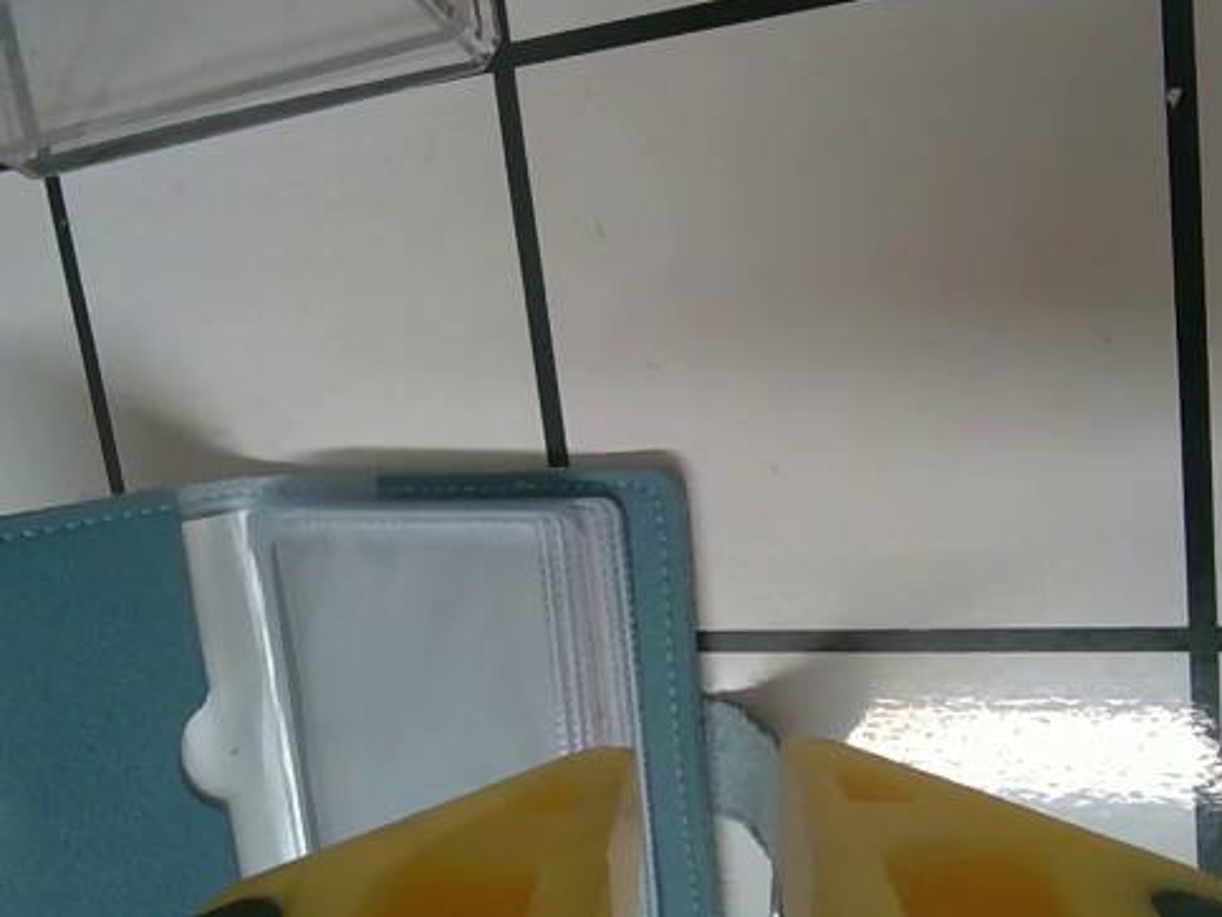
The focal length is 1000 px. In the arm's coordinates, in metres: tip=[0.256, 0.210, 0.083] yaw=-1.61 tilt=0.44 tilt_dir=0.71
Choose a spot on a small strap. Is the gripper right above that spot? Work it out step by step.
Small strap: pixel (746, 761)
Going straight down, the gripper lands at: (841, 580)
Error right in the image ~ -0.017 m
Error up in the image ~ -0.034 m
Image right, in the arm's axes = (cos(yaw), sin(yaw)) = (cos(-1.61), sin(-1.61)) = (-0.039, -0.999)
Image up, in the arm's axes = (-sin(yaw), cos(yaw)) = (0.999, -0.039)
Move = error right * image right + error up * image up = -0.017 * (-0.039, -0.999) + (-0.034) * (0.999, -0.039) = (-0.033, 0.018) m
Target = tip + move = (0.256, 0.210) + (-0.033, 0.018) = (0.223, 0.228) m
Distance to move = sqrt((-0.033)**2 + 0.018**2) = 0.038 m
Lined up (within 0.02 m)? 0.038 >= 0.02, so no
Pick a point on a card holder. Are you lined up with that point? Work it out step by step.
Card holder: pixel (31, 723)
Going straight down, the gripper lands at: (841, 580)
Error right in the image ~ -0.131 m
Error up in the image ~ -0.023 m
Image right, in the arm's axes = (cos(yaw), sin(yaw)) = (cos(-1.61), sin(-1.61)) = (-0.039, -0.999)
Image up, in the arm's axes = (-sin(yaw), cos(yaw)) = (0.999, -0.039)
Move = error right * image right + error up * image up = -0.131 * (-0.039, -0.999) + (-0.023) * (0.999, -0.039) = (-0.018, 0.132) m
Target = tip + move = (0.256, 0.210) + (-0.018, 0.132) = (0.238, 0.342) m
Distance to move = sqrt((-0.018)**2 + 0.132**2) = 0.133 m
Lined up (within 0.02 m)? 0.133 >= 0.02, so no
